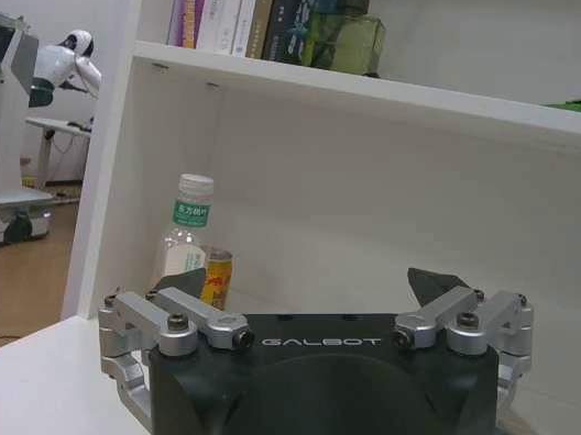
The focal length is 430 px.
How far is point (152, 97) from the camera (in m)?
0.546
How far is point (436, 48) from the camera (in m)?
0.616
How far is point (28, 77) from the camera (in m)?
2.501
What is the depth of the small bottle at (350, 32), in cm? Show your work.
Physical span ≈ 9.3 cm
Edge pixels: (310, 25), (383, 39)
Apparent span = √((383 - 310)² + (39 - 25)²) = 74 px
Depth = focal length · physical span / apparent span = 430 · 9.3 / 74 = 54.0 cm
